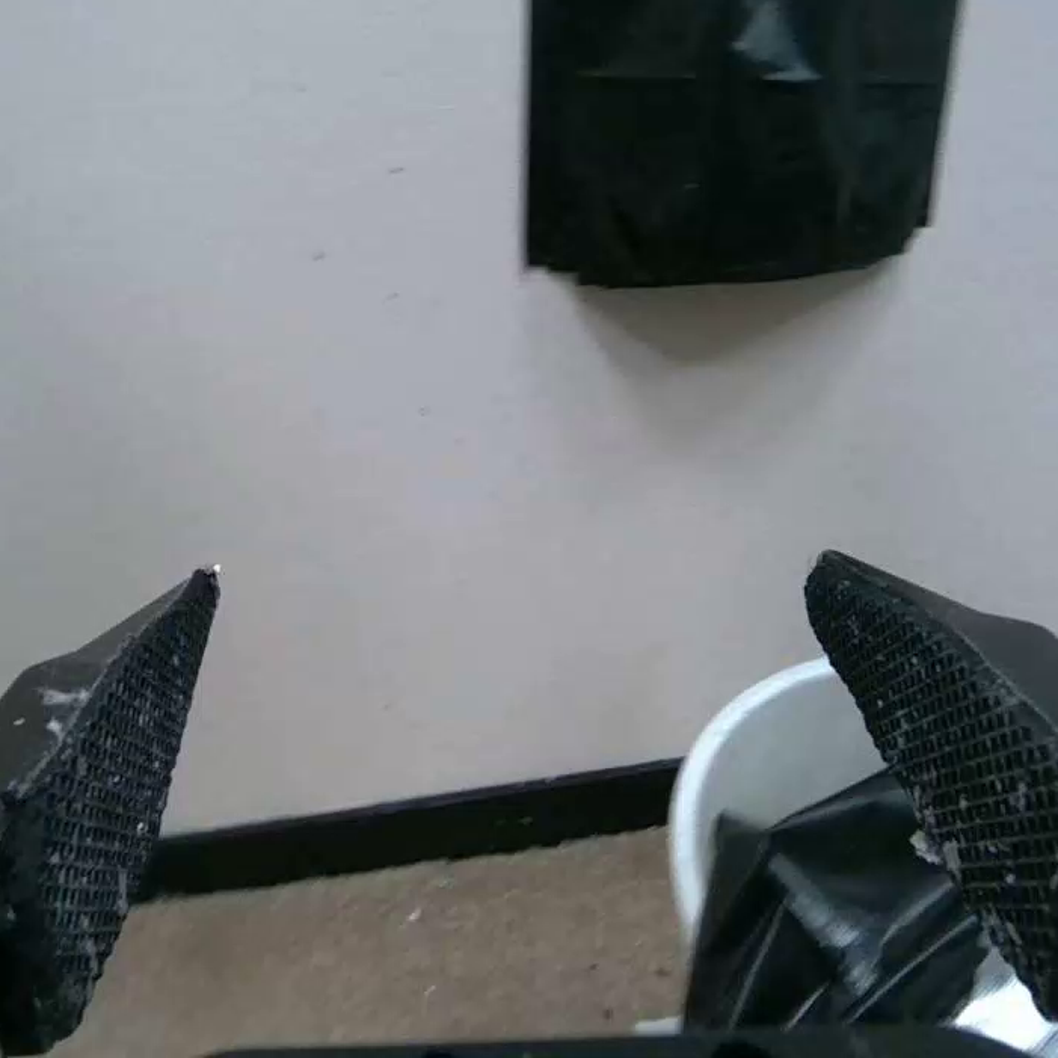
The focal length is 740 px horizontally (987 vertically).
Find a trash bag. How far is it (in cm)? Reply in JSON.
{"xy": [734, 124], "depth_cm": 47.5}
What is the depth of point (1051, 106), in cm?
53.8
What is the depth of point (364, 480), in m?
0.590
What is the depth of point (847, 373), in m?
0.592
